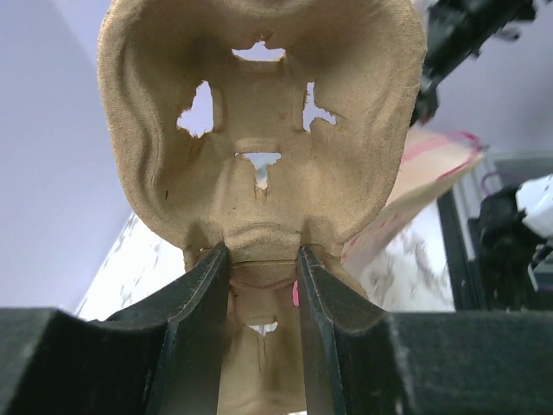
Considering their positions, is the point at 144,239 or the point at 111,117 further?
the point at 144,239

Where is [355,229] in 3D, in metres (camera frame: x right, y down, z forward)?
(0.031, 0.007, 0.138)

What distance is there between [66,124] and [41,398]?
2.563 feet

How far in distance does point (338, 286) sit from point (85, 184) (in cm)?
76.0

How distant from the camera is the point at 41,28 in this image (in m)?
0.62

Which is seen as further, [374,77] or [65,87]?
[65,87]

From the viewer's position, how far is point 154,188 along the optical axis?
4.84 inches

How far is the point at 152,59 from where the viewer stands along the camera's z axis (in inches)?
4.32

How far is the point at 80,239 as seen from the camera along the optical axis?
2.314 feet

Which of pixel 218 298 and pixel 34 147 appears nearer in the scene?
pixel 218 298

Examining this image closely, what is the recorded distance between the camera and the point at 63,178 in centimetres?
66.6

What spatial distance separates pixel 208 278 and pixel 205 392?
1.28 inches

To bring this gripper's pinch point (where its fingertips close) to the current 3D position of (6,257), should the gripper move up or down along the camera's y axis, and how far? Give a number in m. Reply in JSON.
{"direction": "down", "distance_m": 0.057}

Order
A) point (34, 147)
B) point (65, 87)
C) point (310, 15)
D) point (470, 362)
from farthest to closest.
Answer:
point (65, 87) > point (34, 147) > point (310, 15) > point (470, 362)

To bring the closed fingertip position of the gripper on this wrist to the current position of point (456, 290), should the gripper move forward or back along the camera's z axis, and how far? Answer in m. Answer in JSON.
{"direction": "forward", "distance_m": 0.404}

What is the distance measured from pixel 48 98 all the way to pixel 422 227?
29.76 inches

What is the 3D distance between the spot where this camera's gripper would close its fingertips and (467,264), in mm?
550

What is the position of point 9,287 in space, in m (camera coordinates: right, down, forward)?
(-0.453, 0.127, 0.561)

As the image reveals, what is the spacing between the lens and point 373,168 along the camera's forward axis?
127 mm

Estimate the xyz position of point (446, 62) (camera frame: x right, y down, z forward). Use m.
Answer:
(0.148, -0.131, 0.296)

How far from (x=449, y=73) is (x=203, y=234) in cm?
28.6

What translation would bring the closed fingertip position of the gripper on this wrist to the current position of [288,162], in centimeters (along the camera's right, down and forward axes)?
(1.0, -4.1, 0.1)

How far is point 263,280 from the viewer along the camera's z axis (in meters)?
0.15

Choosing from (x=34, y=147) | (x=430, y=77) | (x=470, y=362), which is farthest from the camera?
(x=34, y=147)

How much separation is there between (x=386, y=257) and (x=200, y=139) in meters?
0.55

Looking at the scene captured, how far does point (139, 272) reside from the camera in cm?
73.0

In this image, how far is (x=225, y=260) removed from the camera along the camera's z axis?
0.13 metres
